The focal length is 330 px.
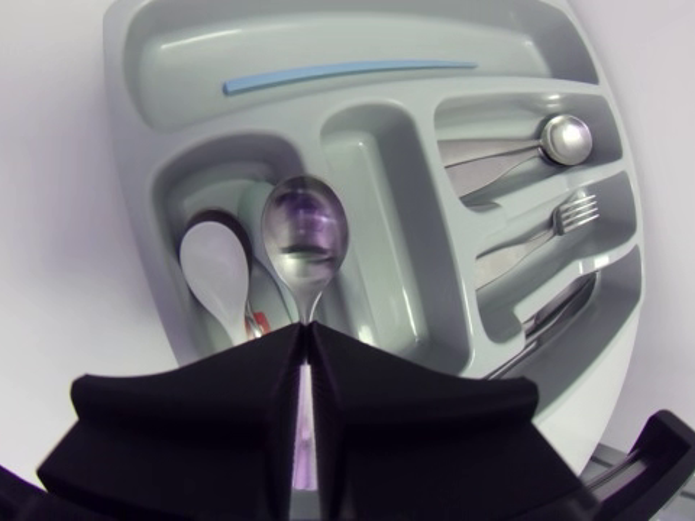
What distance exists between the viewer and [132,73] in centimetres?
10.6

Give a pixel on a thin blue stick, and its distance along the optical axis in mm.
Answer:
(345, 68), 157 mm

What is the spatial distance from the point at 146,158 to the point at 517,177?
21.9cm

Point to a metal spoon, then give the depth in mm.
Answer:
[304, 233], 99 mm

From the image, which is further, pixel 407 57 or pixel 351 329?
pixel 407 57

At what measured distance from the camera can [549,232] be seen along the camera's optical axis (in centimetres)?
22.3

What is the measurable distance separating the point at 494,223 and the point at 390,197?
5.1cm

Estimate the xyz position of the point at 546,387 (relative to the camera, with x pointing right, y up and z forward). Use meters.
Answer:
(0.133, -0.084, 0.177)

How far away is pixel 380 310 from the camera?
0.526ft

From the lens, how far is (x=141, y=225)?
3.89 inches

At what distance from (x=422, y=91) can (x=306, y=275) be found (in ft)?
0.301

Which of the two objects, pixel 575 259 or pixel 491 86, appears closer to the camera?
pixel 491 86

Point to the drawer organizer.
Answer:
(136, 87)

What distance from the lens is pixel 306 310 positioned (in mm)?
103

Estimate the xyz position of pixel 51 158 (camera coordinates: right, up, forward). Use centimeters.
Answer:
(-14.2, 4.9, 10.5)

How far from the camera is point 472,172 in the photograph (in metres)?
0.189

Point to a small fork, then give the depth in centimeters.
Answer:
(569,216), 23.0 centimeters

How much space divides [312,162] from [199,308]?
0.074 metres

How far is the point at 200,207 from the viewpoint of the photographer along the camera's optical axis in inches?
4.93

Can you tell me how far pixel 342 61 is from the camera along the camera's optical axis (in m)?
0.158

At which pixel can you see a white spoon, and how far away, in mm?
(217,268), 122 mm

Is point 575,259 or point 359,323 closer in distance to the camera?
point 359,323
